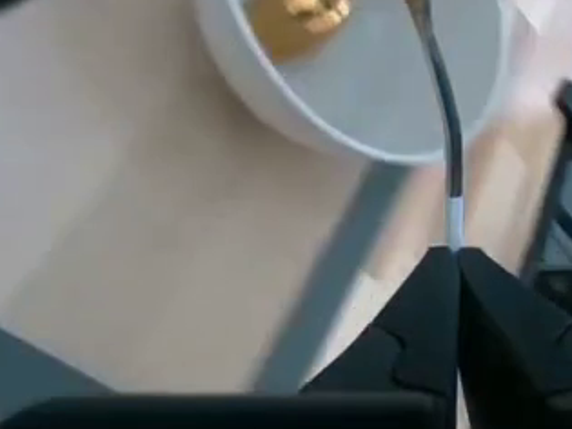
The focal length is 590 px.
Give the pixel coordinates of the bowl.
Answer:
(358,17)

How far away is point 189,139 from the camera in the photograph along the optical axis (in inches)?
10.01

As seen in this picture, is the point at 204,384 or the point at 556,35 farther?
the point at 556,35

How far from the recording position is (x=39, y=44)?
229mm

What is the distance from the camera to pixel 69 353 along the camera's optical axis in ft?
0.73

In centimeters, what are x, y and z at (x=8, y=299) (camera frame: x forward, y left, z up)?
(21.5, 8.9, -2.7)

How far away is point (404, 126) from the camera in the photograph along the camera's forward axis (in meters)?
0.25

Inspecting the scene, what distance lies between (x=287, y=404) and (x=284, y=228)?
0.24 m

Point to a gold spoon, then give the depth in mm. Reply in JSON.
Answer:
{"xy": [304, 4], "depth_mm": 245}

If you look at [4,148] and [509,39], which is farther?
[509,39]

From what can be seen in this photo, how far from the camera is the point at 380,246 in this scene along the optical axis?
0.30 m

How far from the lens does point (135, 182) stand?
0.24m

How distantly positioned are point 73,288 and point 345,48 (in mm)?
158

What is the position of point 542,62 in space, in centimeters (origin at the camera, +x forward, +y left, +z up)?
(40.5, -18.9, 11.2)

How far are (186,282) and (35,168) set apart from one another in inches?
2.67

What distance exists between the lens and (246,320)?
0.847 feet

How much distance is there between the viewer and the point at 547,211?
386mm

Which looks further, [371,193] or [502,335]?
[371,193]
